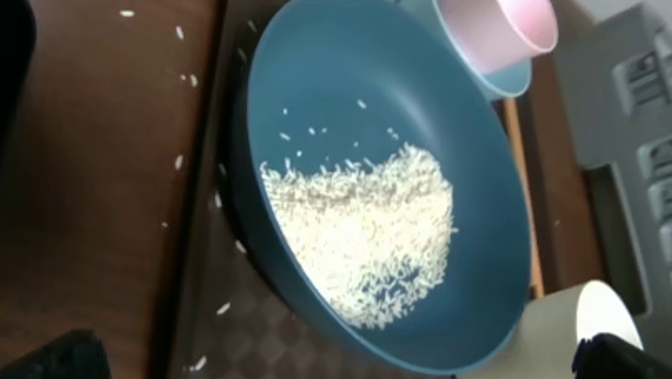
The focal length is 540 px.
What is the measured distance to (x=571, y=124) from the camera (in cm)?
56.8

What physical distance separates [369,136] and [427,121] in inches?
1.92

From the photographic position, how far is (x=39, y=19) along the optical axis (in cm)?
21.7

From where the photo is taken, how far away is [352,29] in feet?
1.002

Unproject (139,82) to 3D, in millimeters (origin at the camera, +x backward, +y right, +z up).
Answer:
(-239, -87, 47)

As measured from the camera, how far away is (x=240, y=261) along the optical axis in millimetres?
243

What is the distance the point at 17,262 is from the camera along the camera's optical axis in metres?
0.186

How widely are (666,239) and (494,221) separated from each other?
235 mm

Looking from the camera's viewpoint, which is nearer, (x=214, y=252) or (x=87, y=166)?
(x=87, y=166)

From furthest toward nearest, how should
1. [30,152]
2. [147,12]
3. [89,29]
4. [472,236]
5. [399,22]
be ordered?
1. [472,236]
2. [399,22]
3. [147,12]
4. [89,29]
5. [30,152]

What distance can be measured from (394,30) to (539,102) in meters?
0.278

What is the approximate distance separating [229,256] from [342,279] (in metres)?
0.061

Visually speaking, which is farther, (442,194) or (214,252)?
(442,194)

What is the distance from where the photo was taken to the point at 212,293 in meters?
0.229

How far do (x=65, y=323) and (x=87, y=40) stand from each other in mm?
117

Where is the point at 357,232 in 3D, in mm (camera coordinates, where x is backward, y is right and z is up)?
(-286, 11, -23)

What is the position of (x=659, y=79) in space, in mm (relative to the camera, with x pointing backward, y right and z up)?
(-515, 313, 107)

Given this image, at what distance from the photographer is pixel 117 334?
0.201m

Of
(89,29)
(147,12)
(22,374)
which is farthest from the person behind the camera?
(147,12)

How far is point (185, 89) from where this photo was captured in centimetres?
25.5

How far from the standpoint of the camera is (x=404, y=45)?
0.326 metres

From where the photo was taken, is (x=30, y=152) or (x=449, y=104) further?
(x=449, y=104)

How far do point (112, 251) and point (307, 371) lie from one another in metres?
0.102
